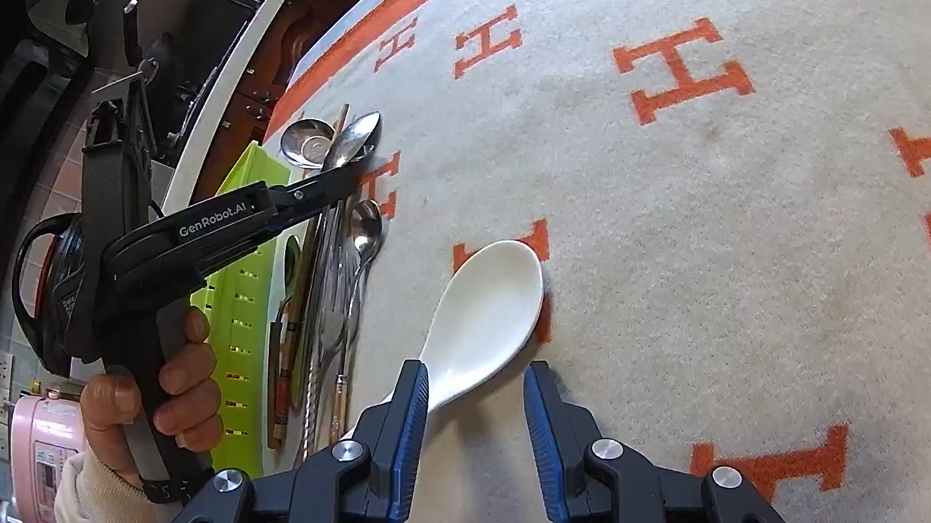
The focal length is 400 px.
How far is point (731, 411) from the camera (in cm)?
8.8
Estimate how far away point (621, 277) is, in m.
0.121
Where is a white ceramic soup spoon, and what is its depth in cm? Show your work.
Position in the image: (486, 311)
Edge pixels: (439, 409), (523, 242)
Size in the image = sqrt((523 - 439)**2 + (409 - 242)**2) = 187 px
Actual size ~ 6.7 cm
Distance from the camera = focal length * actual size / size in the image = 400 * 6.7 / 187 = 14.3 cm
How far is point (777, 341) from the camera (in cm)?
8.4
